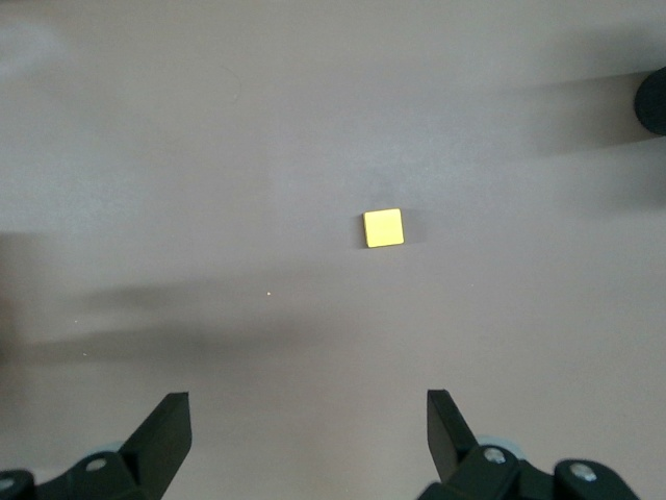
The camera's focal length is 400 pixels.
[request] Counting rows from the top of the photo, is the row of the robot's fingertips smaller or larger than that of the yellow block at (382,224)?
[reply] The row number is larger for the robot's fingertips.
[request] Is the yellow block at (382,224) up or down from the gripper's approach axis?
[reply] Move up.
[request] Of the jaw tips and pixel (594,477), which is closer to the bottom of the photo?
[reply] Pixel (594,477) is nearer the bottom of the photo than the jaw tips.
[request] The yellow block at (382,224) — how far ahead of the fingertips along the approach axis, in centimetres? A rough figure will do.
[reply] About 42 centimetres, forward only.
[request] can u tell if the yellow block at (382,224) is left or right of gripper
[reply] Easy: right.
